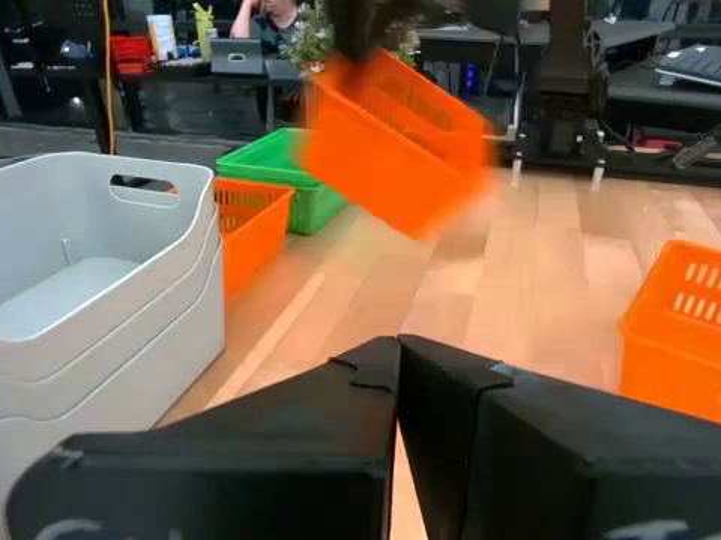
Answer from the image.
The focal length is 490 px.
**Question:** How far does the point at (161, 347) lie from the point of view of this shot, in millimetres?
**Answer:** 266 millimetres.

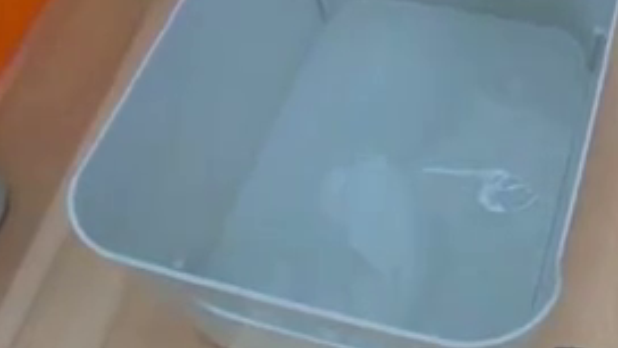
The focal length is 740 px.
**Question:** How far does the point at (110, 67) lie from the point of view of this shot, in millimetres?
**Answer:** 371 millimetres.

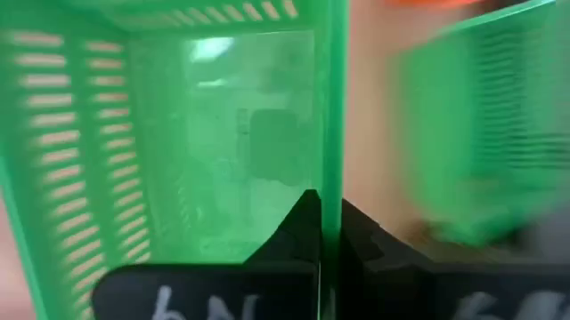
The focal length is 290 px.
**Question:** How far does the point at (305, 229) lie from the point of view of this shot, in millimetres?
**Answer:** 75 millimetres.

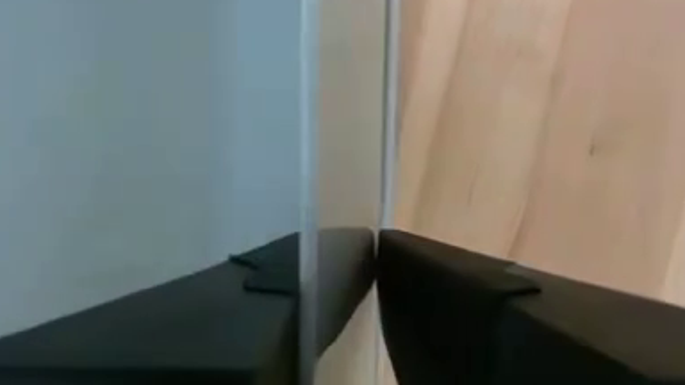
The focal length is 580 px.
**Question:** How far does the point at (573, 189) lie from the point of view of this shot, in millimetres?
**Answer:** 188 millimetres.

